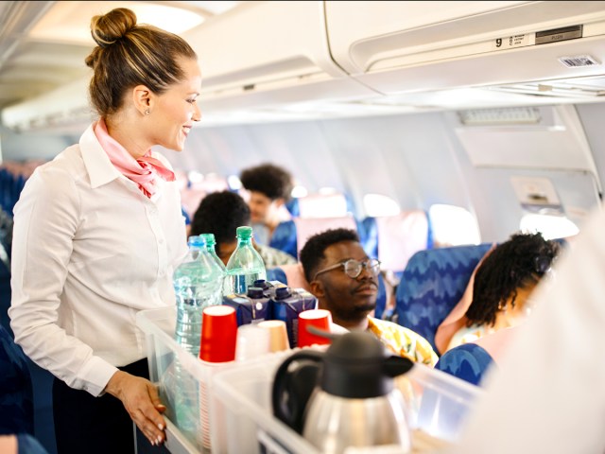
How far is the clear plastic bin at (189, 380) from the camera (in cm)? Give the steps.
Opposite edges: (172, 307), (208, 453)
True size ≈ 34.5 cm
Size in the image = sqrt((208 - 172)^2 + (453 - 307)^2) = 150 px
Focal length ≈ 610 px
Distance from the camera = focal length * true size / size in the image = 610 * 34.5 / 150 = 140.3 cm
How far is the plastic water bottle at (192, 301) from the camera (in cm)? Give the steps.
Opposite edges: (202, 236), (192, 354)
True size ≈ 29.1 cm
Size in the image = sqrt((202 - 192)^2 + (354 - 236)^2) = 118 px
Distance from the camera = focal length * true size / size in the image = 610 * 29.1 / 118 = 150.4 cm
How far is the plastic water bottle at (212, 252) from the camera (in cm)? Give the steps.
Opposite edges: (204, 233), (223, 272)
True size ≈ 11.3 cm
Size in the image = sqrt((223 - 204)^2 + (272 - 233)^2) = 43 px
Distance from the camera = focal length * true size / size in the image = 610 * 11.3 / 43 = 160.3 cm
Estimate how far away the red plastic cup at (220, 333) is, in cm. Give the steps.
Opposite edges: (221, 304), (216, 363)
True size ≈ 11.5 cm
Size in the image = sqrt((221 - 216)^2 + (363 - 304)^2) = 59 px
Distance from the camera = focal length * true size / size in the image = 610 * 11.5 / 59 = 118.9 cm
